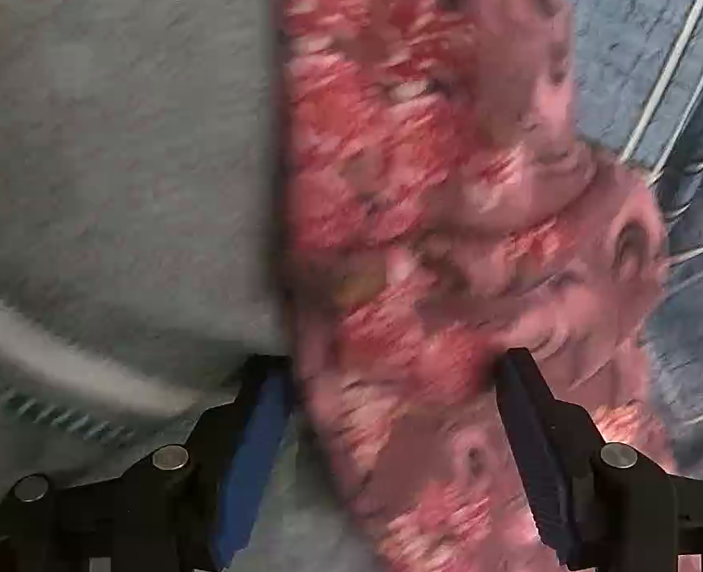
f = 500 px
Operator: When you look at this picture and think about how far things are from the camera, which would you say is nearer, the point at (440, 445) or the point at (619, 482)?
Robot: the point at (619, 482)
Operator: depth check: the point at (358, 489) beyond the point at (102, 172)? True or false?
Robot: true
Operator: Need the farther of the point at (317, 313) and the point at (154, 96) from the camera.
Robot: the point at (317, 313)
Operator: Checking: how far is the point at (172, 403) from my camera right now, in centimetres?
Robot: roughly 10.7 centimeters
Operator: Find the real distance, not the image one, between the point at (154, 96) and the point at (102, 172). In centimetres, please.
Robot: roughly 1.7 centimeters
